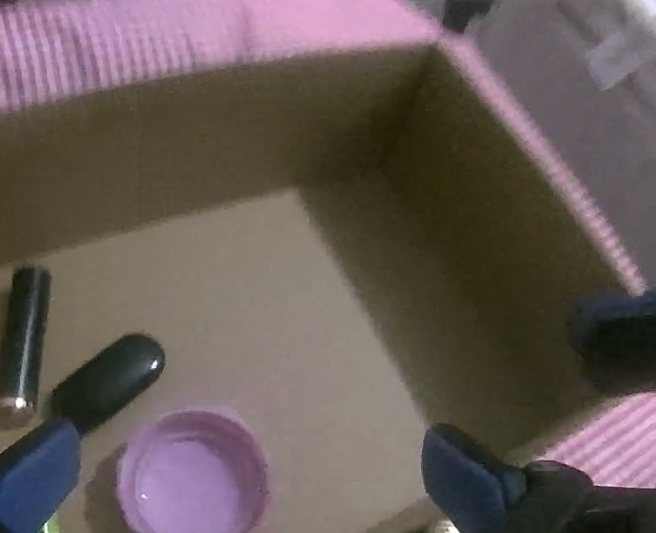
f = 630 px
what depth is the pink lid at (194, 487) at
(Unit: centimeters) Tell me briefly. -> About 27.6 cm from the camera.
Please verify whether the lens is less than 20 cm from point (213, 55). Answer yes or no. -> No
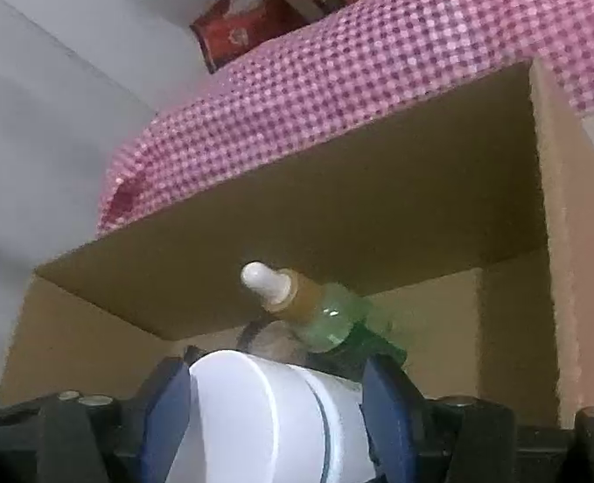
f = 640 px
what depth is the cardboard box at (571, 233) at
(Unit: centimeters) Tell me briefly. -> About 16.0 cm from the camera.
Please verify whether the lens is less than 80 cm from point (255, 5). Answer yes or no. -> No
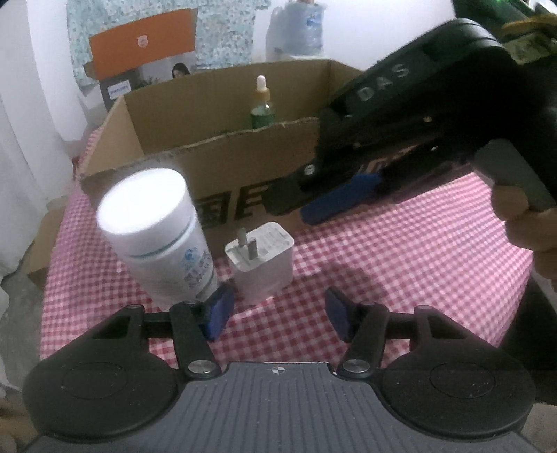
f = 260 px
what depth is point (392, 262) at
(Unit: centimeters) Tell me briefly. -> About 21.3 cm from the camera.
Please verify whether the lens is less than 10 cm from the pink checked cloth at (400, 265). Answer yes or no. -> No
